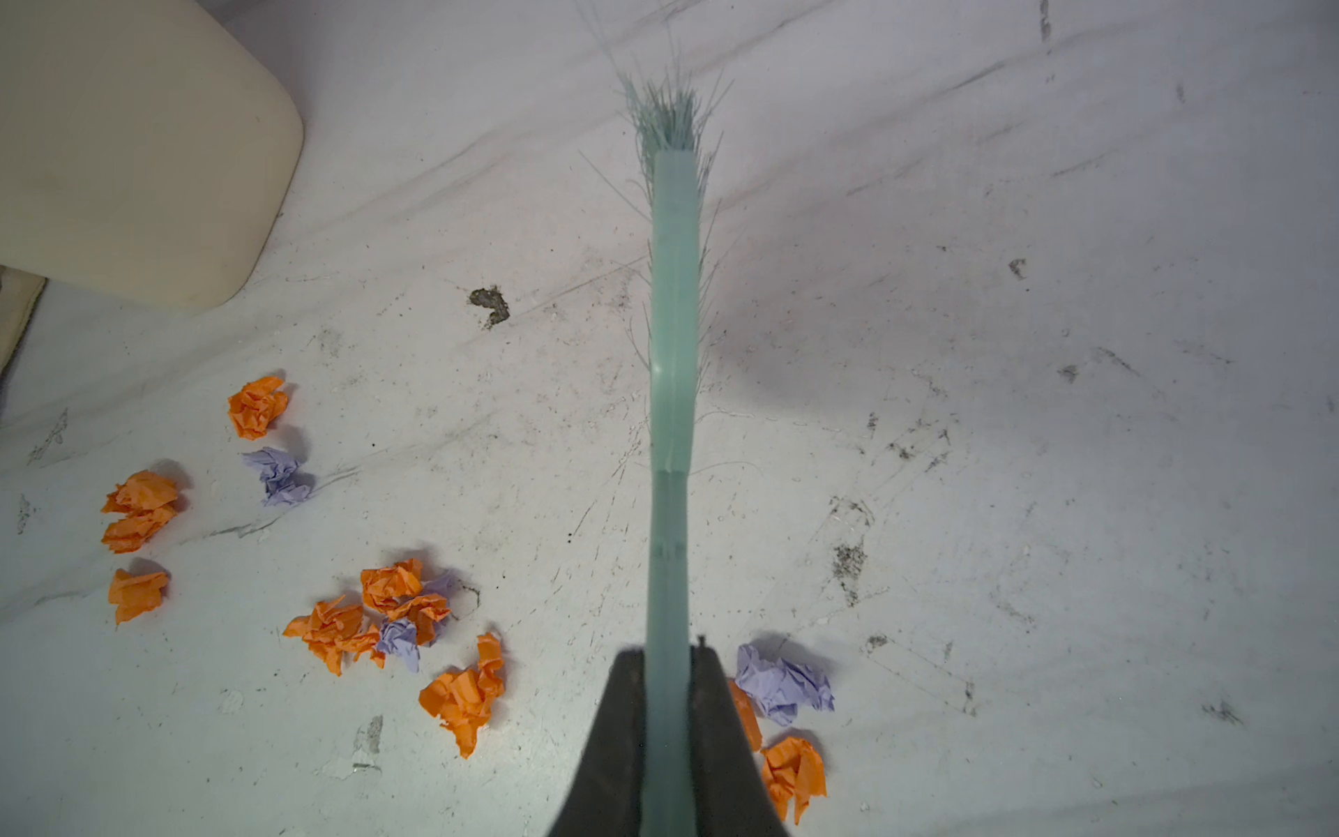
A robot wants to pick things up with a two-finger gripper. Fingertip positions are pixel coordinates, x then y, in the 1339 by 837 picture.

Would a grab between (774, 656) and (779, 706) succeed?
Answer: No

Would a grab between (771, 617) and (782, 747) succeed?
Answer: Yes

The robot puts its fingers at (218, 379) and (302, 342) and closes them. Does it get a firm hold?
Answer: No

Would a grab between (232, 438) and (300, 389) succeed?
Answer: Yes

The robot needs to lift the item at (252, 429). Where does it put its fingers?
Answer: [[220, 425], [308, 389]]

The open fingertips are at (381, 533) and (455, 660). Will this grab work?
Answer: Yes

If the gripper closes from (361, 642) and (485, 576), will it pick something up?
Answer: No

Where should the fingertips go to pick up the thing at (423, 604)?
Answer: [[411, 545], [416, 682]]

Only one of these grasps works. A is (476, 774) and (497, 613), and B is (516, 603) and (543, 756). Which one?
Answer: A

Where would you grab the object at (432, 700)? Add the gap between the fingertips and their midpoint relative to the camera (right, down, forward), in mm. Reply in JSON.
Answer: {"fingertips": [[464, 619], [488, 770]], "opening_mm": 73, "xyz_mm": [-102, 148, 258]}

